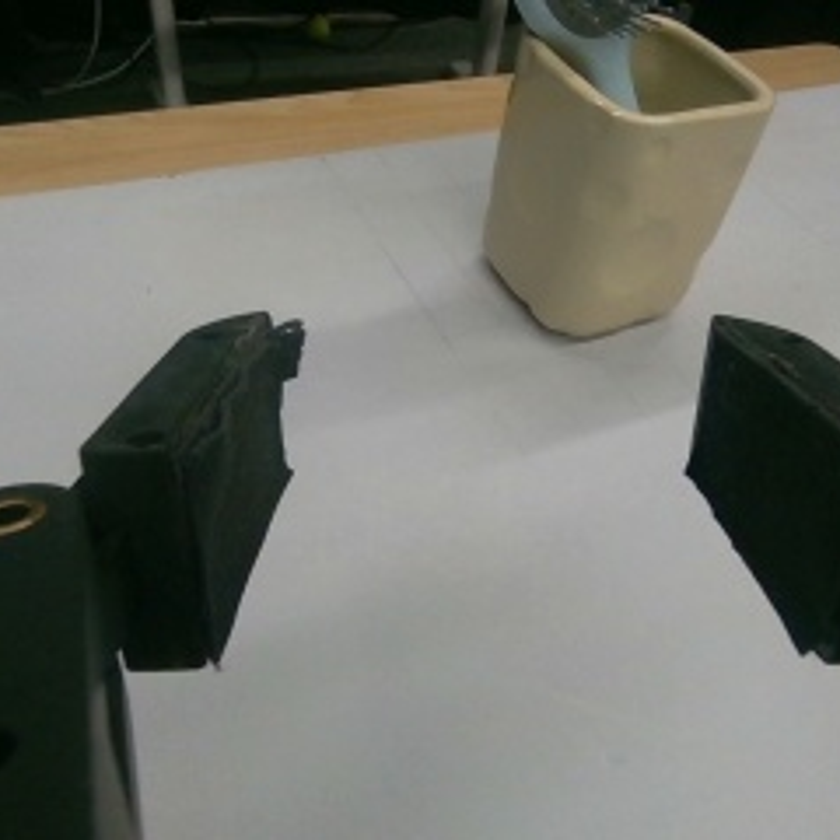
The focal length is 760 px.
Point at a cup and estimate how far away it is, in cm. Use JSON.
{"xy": [614, 176], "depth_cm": 27.3}
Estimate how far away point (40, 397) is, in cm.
28.2
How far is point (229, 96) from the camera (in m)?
1.71
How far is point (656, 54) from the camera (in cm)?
32.3
